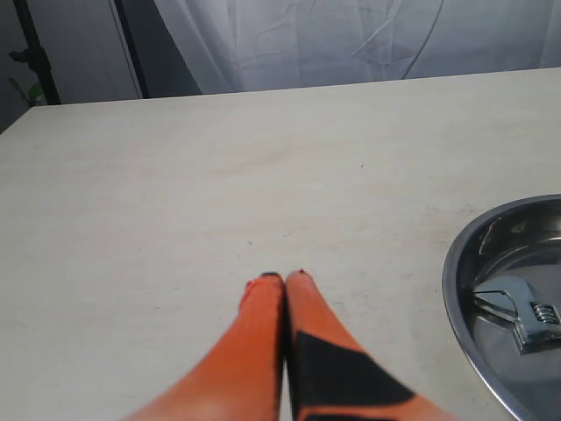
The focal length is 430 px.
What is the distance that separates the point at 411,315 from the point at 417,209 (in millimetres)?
133

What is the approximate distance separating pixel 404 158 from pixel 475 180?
8.1 centimetres

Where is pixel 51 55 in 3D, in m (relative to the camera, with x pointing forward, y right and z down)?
(0.922, -0.481, -0.286)

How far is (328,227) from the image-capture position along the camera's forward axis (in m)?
0.41

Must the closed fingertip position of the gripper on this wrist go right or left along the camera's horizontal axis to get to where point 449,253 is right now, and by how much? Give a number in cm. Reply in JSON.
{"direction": "right", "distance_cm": 12.4}

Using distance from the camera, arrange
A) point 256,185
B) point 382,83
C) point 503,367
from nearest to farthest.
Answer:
point 503,367
point 256,185
point 382,83

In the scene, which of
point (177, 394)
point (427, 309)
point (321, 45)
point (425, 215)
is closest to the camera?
point (177, 394)

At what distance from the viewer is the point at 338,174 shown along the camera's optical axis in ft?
1.60

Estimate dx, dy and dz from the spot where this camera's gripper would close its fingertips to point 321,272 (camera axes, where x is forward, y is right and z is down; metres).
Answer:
(0.247, 0.034, 0.037)

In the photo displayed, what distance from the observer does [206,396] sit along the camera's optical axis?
6.4 cm

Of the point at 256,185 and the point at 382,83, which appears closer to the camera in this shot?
the point at 256,185

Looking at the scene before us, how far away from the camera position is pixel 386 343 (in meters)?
0.31

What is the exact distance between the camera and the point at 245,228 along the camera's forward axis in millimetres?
421

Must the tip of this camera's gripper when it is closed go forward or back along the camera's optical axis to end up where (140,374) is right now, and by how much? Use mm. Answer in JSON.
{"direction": "forward", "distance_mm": 177}

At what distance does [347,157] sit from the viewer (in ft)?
1.69

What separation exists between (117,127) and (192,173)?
0.619 ft

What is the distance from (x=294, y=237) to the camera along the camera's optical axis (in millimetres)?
405

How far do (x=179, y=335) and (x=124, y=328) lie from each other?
0.147 feet

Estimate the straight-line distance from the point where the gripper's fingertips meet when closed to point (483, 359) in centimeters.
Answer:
18.8

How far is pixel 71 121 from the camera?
0.66 metres

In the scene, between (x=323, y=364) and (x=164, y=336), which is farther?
(x=164, y=336)

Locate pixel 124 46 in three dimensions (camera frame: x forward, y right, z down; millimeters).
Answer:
(921, -326, -307)

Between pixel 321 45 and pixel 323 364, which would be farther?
pixel 321 45

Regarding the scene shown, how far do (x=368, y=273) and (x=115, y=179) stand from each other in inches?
12.47

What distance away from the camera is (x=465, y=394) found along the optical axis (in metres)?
0.27

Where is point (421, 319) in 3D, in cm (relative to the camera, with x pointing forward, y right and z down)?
(32.0, 10.5, 9.5)

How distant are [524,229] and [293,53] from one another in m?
0.55
